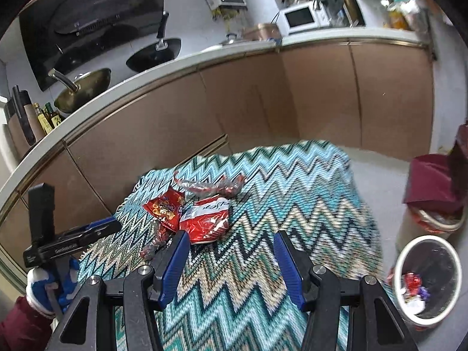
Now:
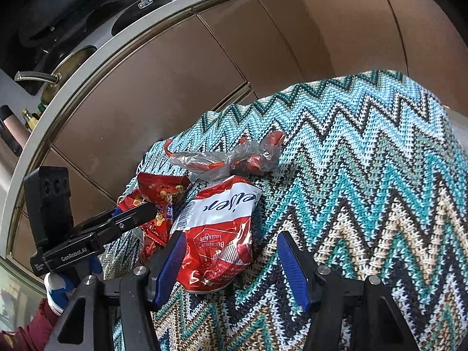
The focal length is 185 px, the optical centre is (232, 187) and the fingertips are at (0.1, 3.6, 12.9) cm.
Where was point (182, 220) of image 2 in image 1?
[189, 215]
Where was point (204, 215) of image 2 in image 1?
[203, 211]
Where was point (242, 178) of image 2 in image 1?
[223, 196]
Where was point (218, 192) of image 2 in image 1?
[209, 202]
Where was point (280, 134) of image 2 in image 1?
[243, 177]
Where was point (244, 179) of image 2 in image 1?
[223, 196]
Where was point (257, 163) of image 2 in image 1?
[230, 190]
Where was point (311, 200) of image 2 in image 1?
[255, 207]
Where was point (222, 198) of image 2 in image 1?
[212, 204]
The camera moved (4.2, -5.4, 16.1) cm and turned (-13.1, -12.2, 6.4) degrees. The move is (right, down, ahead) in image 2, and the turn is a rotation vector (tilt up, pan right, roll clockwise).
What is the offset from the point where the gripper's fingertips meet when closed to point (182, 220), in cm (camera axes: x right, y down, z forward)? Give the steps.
Match in image 1: (189, 215)
Lens distortion: small
With the camera's turn undone = (189, 215) rotated by (13.1, 12.2, -6.4) degrees = (230, 175)
Parallax in x = 230 - 182 = 48 px
Pixels from centre = 230 - 232 = -2 px
Depth = (focal length · move right - pixels from centre · move ahead) / parallax = (185 · 4.2 - (-2) · 16.1) / 48 = (777 - (-32.2)) / 48 = 809.2 / 48 = 16.9 cm
Right of the camera ≈ -4.7 cm
Down from the camera ≈ 3.2 cm
From the fingertips = (right, down, depth) - fingertips = (-4.7, 3.2, 16.9) - (0.1, 3.6, 12.9) = (-4.8, -0.4, 4.0) cm
If I closed now, would that point be between the fingertips? no
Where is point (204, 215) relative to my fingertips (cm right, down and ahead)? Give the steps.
Match in image 1: (203, 211)
Lens distortion: small
With the camera's turn undone = (203, 211) rotated by (13.1, 12.2, -6.4) degrees = (243, 169)
Parallax in y = 169 - 215 = -46 px
Pixels from centre = 169 - 187 = -18 px
Depth = (focal length · move down - pixels from centre · move ahead) / parallax = (185 · (-5.4) - (-18) · 16.1) / (-46) = (-999 - (-289.8)) / (-46) = -709.2 / (-46) = 15.4 cm
Right of the camera = (x - centre x) · depth / focal length = (204 - 232) · 15.4 / 185 = -2.3 cm
Down from the camera = (y - centre y) · depth / focal length = (215 - 187) · 15.4 / 185 = 2.3 cm
From the fingertips = (right, down, depth) - fingertips = (-2.3, 2.3, 15.4) - (0.1, 3.6, 12.9) = (-2.4, -1.3, 2.5) cm
If I closed now, would that point be between the fingertips? no
